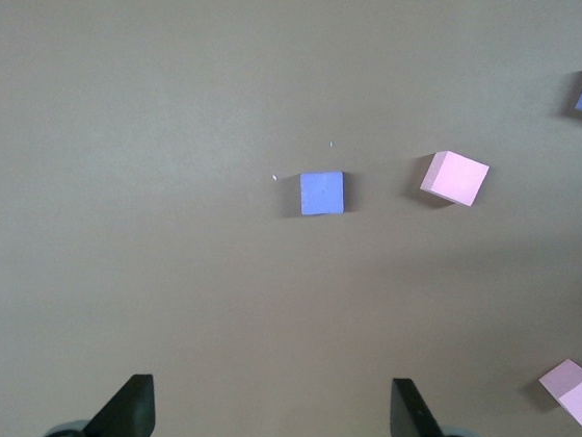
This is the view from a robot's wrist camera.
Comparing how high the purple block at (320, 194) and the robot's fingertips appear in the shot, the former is higher.
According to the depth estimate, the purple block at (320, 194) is 0.565 m from the camera.
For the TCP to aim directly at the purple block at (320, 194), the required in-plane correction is 0.041 m right and 0.099 m up.
